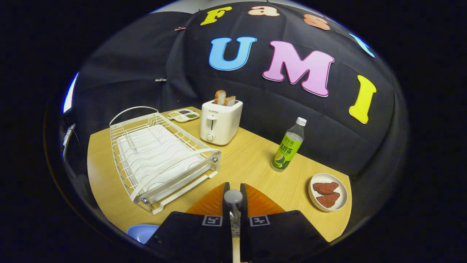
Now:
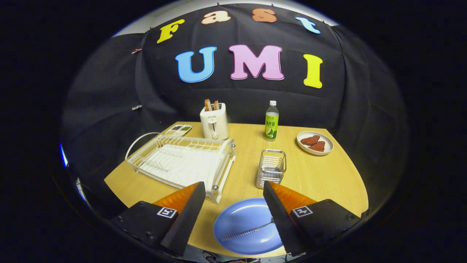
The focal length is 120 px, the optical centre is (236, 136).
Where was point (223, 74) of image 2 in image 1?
[256, 70]
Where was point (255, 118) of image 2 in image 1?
[273, 134]
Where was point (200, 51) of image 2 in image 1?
[238, 39]
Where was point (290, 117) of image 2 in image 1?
[316, 148]
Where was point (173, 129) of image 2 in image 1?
[180, 111]
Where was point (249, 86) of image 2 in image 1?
[281, 92]
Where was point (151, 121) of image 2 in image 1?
[169, 98]
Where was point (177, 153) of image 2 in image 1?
[158, 140]
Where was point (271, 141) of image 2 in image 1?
[277, 171]
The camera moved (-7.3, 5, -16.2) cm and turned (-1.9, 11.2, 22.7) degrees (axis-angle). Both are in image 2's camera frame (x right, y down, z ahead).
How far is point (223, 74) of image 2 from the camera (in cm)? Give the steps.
In image 1: (256, 70)
Lens distortion: too large to triangulate
Depth ≈ 67.4 cm
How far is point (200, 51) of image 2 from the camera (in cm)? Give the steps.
In image 1: (238, 39)
Lens distortion: too large to triangulate
Depth ≈ 58.4 cm
